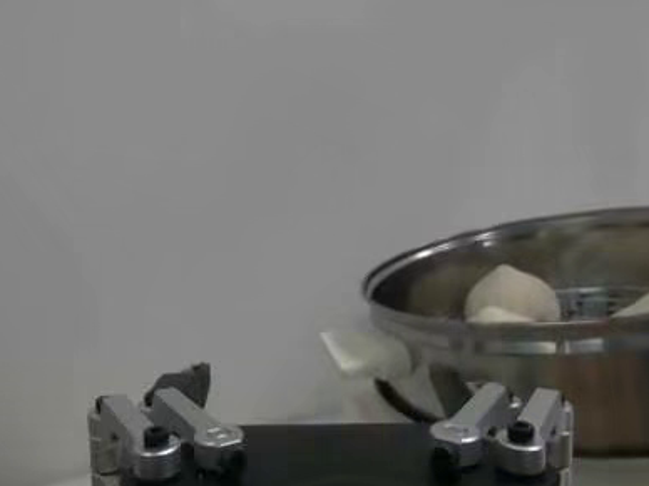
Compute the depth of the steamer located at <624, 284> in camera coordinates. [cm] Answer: It's about 51.6 cm away.
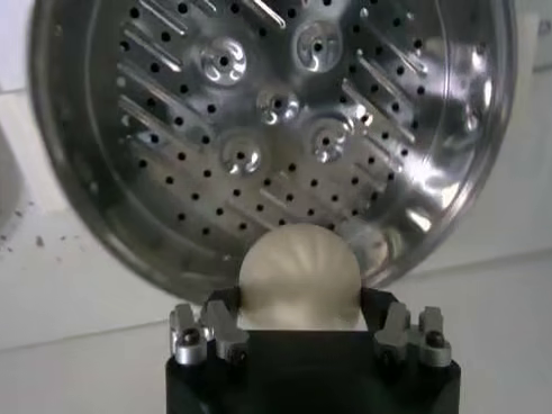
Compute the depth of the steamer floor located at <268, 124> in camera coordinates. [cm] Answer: It's about 30.3 cm away.
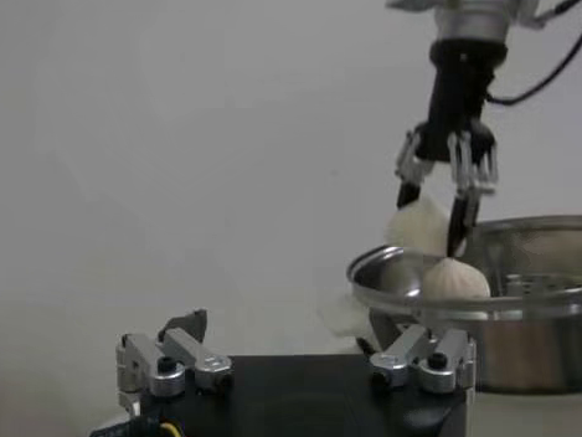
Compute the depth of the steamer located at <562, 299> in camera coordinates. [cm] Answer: It's about 28.7 cm away.
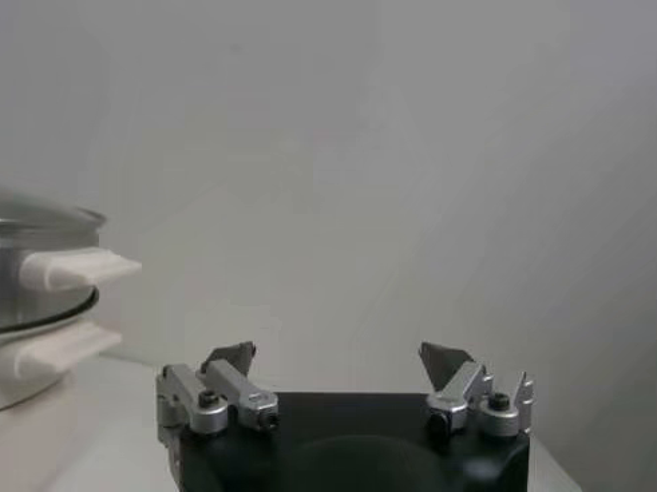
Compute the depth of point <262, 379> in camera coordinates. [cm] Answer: It's about 63.2 cm away.
